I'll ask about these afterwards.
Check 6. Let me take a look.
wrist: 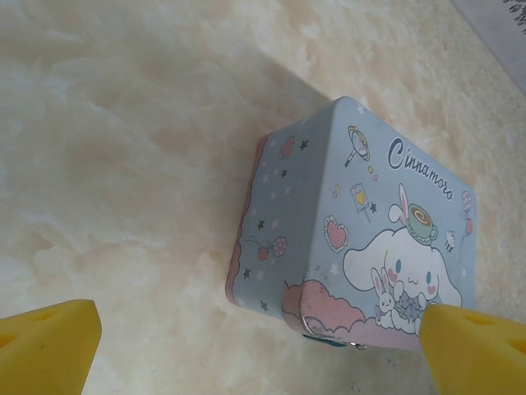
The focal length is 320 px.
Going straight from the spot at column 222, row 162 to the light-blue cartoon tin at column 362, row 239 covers 0.101 meters.
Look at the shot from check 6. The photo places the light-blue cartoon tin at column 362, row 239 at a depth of 0.175 meters.
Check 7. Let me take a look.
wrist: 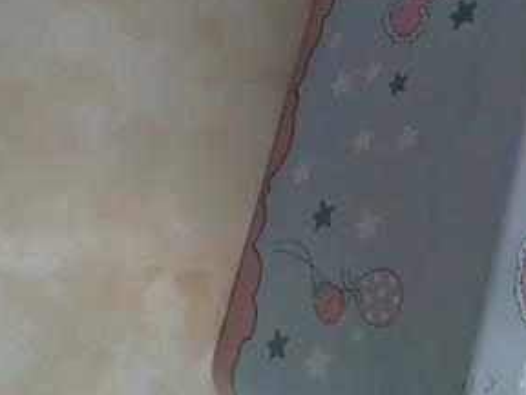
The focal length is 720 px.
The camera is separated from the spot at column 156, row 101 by 0.164 meters.
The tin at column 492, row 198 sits 0.126 meters from the camera.
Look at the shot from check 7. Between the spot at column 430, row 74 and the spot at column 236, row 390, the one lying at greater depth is the spot at column 236, row 390.
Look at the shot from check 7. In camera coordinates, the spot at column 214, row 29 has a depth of 0.170 meters.
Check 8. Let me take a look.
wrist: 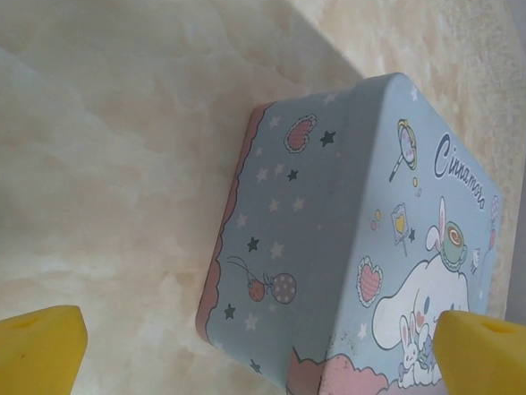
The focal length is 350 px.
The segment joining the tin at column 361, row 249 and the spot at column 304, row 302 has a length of 0.027 meters.
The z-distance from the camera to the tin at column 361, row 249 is 0.119 meters.
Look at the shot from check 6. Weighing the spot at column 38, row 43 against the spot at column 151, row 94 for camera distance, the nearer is the spot at column 38, row 43.
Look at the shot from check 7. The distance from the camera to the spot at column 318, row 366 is 0.152 meters.
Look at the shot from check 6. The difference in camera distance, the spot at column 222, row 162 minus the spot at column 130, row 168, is 0.035 meters.
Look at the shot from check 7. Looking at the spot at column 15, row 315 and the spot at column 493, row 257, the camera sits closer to the spot at column 493, row 257.
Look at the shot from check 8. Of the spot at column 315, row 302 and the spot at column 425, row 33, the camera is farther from the spot at column 425, row 33.
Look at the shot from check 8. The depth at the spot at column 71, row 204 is 0.124 meters.
